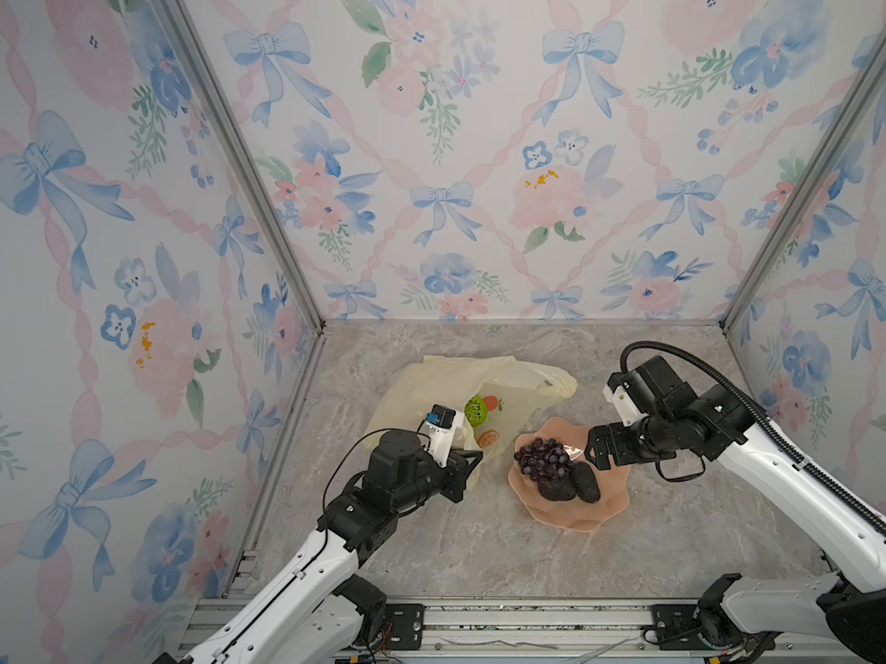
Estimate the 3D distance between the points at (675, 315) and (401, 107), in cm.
91.6
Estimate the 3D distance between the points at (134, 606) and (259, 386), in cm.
46.3
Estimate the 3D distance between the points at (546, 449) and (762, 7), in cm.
88.7
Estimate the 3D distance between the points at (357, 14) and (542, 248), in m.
0.592
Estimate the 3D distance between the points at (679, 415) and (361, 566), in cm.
44.7
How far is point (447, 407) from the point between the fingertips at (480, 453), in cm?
12.8
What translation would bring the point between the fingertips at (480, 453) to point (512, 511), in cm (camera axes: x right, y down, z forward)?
6.2, 14.6, 12.7
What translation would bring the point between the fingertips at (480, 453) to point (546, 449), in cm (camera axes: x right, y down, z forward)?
13.5, 2.3, 15.2
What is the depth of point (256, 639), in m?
0.439
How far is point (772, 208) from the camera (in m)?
1.018
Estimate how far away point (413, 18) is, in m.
0.747
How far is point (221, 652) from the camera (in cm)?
42.4
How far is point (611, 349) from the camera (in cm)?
119.7
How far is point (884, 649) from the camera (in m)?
0.418
